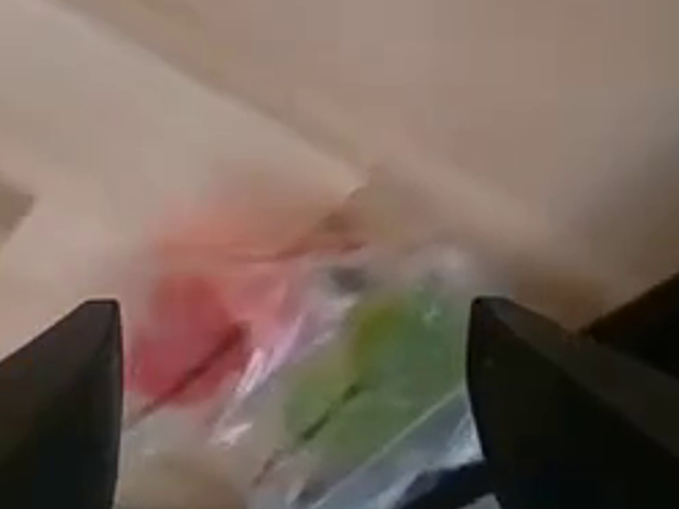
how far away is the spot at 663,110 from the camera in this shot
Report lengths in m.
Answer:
About 0.121 m.
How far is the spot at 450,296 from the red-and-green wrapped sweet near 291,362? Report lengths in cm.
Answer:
About 3.2 cm.
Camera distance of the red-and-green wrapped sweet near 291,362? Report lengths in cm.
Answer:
About 16.1 cm.
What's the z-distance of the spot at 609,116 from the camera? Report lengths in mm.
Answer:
About 122 mm.
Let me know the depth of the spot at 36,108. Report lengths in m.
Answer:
About 0.122 m.
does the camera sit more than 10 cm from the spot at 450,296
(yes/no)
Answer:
Yes.
